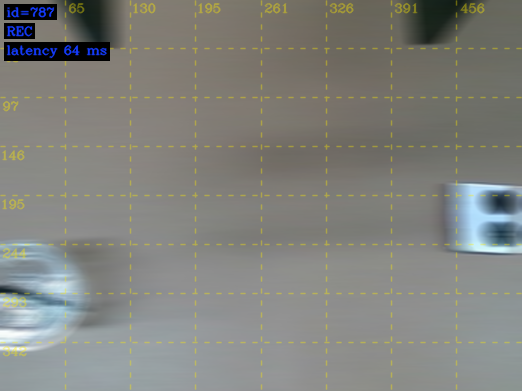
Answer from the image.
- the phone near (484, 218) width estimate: 80 mm
